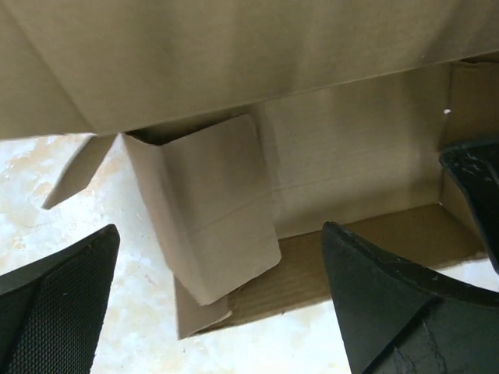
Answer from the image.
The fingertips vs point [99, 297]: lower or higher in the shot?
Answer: higher
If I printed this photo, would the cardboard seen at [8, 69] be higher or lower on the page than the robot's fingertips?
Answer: higher
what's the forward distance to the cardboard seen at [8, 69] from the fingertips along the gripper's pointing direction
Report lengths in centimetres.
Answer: 0.5
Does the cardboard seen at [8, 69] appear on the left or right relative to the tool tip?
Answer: left
